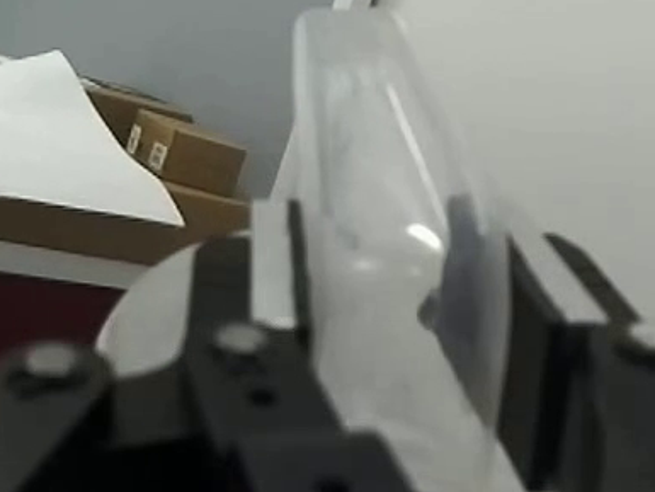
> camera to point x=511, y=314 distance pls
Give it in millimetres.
153
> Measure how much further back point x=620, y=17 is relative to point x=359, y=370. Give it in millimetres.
987
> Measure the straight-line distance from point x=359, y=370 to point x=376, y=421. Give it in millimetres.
6
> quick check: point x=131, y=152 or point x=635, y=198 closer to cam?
point x=635, y=198
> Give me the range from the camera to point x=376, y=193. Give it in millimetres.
165
